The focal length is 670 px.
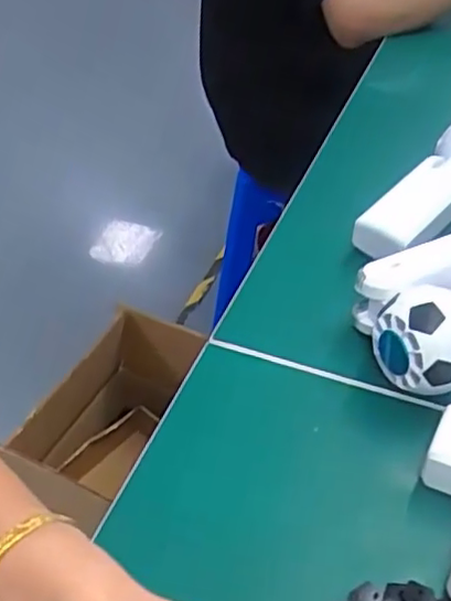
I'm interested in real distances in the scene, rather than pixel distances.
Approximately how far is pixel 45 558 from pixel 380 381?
0.244 meters

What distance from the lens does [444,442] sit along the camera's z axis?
0.346 m

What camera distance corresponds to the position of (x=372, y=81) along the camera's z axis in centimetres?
74.7

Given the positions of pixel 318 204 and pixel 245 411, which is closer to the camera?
pixel 245 411

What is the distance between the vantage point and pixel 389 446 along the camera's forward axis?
0.396m

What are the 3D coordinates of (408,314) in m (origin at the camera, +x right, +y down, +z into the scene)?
(0.104, 0.008, 0.384)

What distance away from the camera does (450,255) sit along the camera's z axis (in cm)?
45.2

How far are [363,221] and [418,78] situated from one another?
329 mm

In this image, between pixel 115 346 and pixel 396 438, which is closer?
pixel 396 438

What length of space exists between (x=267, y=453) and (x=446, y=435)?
0.382 ft

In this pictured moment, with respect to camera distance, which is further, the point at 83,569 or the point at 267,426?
the point at 267,426

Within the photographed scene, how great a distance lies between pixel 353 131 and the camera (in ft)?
2.793

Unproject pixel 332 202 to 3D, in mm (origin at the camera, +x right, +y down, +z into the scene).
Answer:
(153, -139, 980)

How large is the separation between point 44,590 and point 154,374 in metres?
0.876

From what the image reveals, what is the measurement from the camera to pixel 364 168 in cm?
91.4

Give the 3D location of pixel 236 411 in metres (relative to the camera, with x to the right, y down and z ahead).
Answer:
(0.007, 0.072, 0.431)

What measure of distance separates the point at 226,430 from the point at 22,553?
0.210 meters

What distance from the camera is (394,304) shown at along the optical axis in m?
0.391

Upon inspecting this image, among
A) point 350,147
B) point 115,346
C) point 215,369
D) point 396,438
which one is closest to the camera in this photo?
point 396,438

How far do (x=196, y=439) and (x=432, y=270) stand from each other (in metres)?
0.185

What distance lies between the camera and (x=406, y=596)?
1.015 feet

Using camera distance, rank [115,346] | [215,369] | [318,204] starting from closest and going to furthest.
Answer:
[215,369] < [318,204] < [115,346]

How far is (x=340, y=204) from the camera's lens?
3.237 feet
